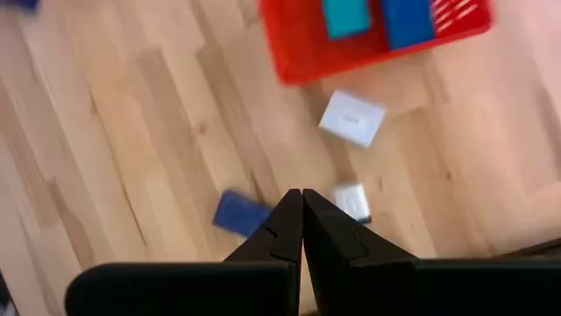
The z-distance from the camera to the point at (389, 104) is 26.1 cm.
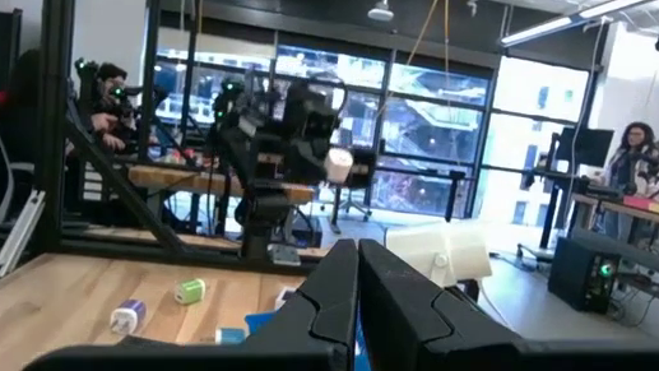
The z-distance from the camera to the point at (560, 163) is 365.6 cm.
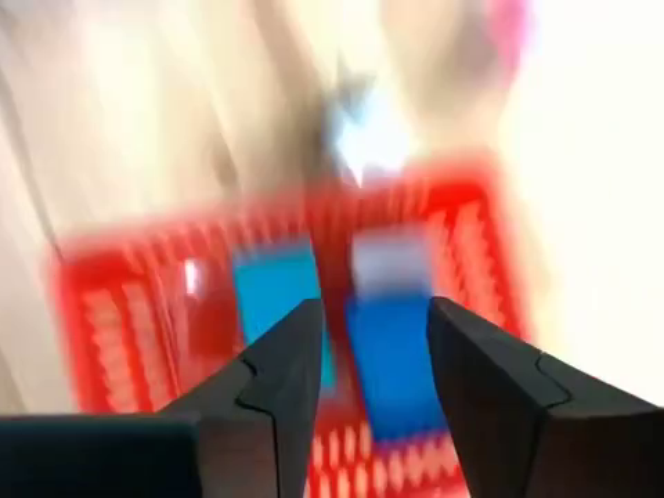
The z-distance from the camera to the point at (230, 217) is 21.1 cm.
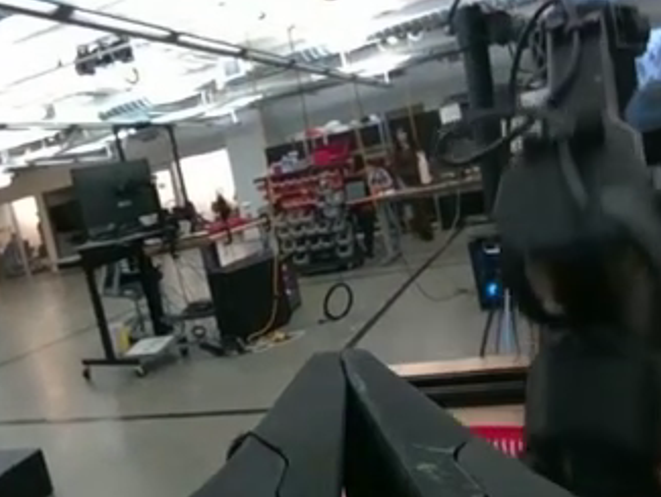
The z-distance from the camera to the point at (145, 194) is 441.0 cm.
